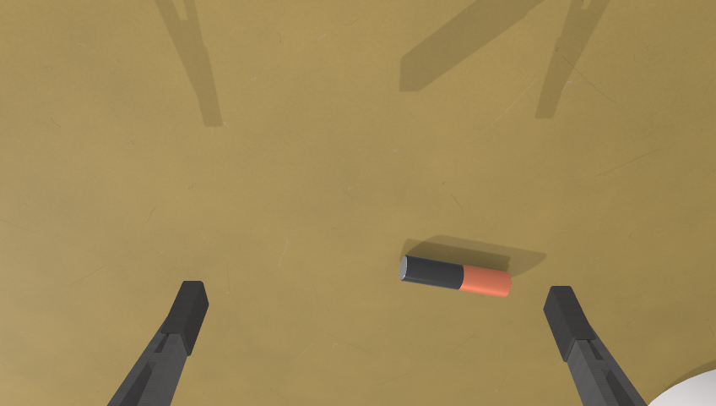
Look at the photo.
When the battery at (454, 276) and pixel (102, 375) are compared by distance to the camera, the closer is the battery at (454, 276).
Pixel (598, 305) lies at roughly 20.8 centimeters from the camera.
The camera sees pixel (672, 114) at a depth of 15.2 centimeters.
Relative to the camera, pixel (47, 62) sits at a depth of 14.0 centimeters.
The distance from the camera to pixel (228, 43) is 13.7 centimeters.
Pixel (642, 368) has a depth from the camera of 23.6 centimeters.
